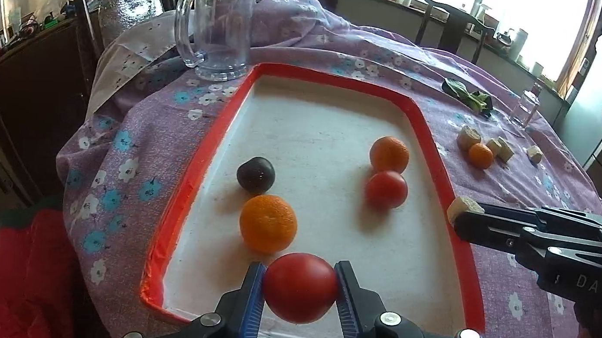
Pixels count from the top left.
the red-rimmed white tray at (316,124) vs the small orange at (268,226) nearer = small orange
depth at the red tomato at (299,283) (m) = 0.103
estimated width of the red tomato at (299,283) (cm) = 3.1
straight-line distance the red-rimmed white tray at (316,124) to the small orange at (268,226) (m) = 0.160
